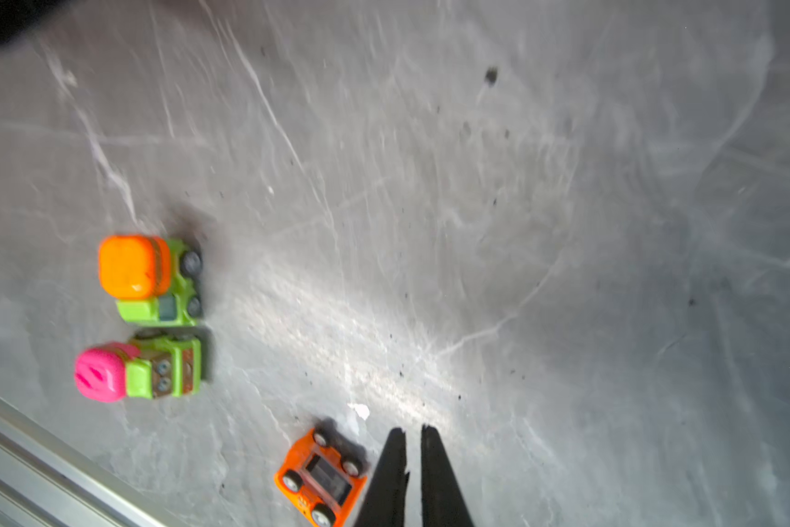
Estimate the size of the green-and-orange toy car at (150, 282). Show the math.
Physical size ≈ 4.5 cm
Endpoints: (150, 236), (150, 326)
Apparent size = 326 − 236 = 90 px
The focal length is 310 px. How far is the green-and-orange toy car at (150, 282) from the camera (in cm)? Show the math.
Distance from the camera = focal length × physical size / apparent size = 310 × 4.5 / 90 = 15.5 cm
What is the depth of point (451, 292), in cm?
16.9
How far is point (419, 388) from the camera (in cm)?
17.4
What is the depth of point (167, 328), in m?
0.186
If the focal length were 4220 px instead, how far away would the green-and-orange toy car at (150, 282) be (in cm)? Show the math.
Distance from the camera = focal length × physical size / apparent size = 4220 × 4.5 / 90 = 211.0 cm
